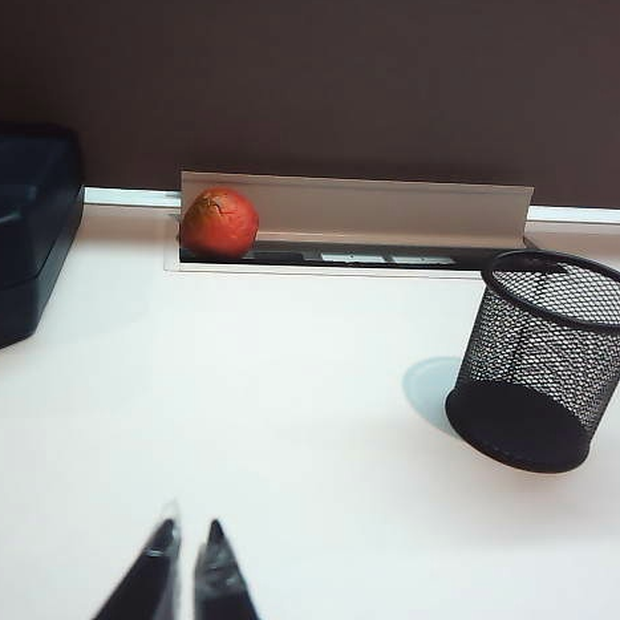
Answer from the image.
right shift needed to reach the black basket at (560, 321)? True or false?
True
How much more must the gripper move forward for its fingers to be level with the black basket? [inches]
About 7.5in
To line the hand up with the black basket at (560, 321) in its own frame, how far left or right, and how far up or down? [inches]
Right by 6.3in, then down by 2.8in
